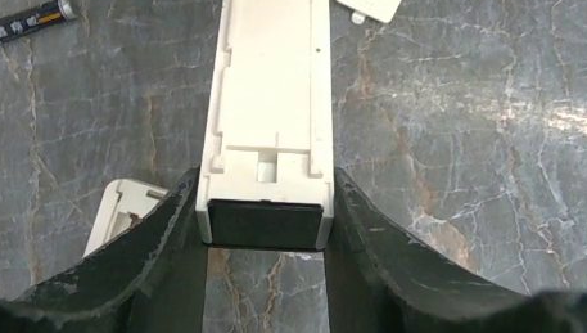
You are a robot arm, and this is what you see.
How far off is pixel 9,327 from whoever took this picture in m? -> 0.041 m, roughly.
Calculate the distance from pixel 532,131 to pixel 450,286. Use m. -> Estimated: 0.152 m.
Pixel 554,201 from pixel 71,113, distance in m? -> approx 0.187 m
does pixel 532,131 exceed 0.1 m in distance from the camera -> yep
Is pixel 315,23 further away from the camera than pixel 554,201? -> nope
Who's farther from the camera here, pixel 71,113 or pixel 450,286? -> It would be pixel 71,113.
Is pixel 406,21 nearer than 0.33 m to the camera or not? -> yep
